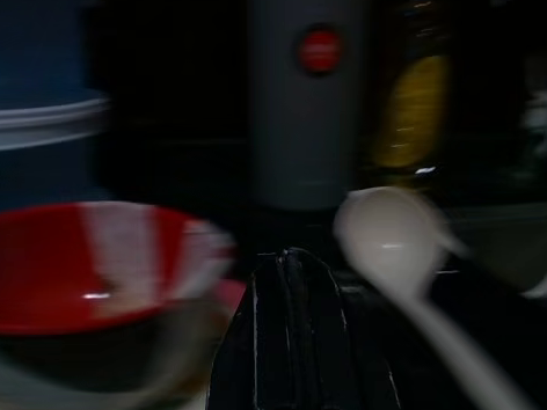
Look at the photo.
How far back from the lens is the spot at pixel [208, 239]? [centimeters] 22.4 centimeters
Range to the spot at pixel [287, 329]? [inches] 3.2 inches
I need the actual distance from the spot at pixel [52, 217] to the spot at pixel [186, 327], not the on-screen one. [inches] 4.5 inches
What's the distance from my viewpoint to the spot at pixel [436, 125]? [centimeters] 57.1 centimeters
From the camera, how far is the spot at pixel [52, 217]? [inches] 9.7 inches
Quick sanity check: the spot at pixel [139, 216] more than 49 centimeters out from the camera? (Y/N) N
